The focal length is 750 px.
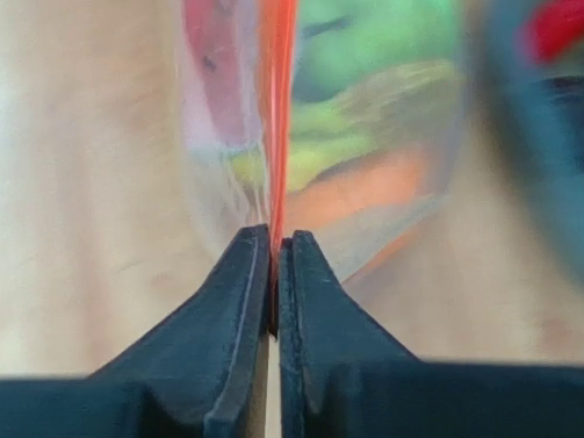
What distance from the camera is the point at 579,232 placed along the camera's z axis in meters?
0.34

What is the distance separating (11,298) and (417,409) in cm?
32.7

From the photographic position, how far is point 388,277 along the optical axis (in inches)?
15.41

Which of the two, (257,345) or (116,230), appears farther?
(116,230)

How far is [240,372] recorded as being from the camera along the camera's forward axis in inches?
3.26

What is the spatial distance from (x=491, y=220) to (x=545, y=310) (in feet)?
0.19

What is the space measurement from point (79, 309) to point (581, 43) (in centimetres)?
32.4

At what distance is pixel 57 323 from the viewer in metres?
0.34

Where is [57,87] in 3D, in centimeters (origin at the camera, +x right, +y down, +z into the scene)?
(-11.3, -6.3, 35.3)

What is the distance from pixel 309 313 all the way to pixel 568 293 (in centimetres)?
35.8

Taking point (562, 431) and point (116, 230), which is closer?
point (562, 431)

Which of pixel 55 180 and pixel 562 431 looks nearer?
pixel 562 431

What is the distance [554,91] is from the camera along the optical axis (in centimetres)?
38.4

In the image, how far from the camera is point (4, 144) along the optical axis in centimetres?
34.1

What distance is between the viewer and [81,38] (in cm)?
36.0

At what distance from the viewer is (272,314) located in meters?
0.11

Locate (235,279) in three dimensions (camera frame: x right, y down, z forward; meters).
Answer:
(-0.009, 0.009, 0.115)

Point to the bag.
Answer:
(322, 27)
